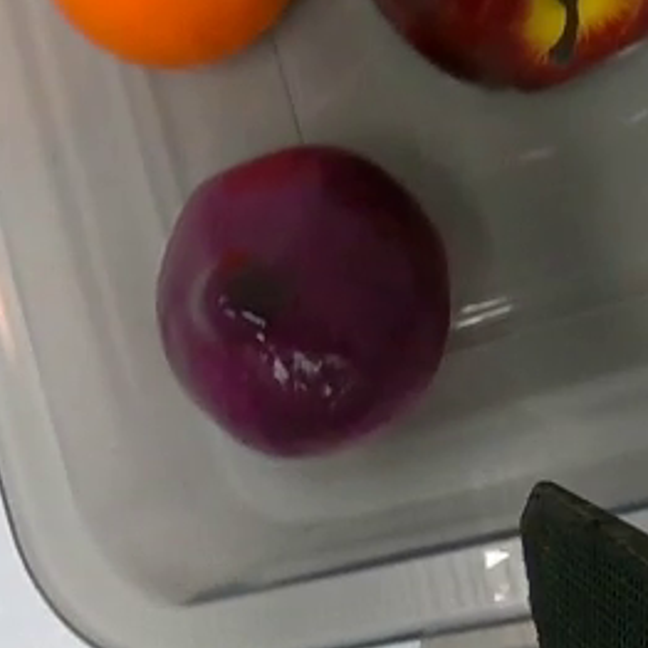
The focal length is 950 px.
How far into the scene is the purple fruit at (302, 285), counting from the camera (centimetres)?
23.2
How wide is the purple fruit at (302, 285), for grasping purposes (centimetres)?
7.8
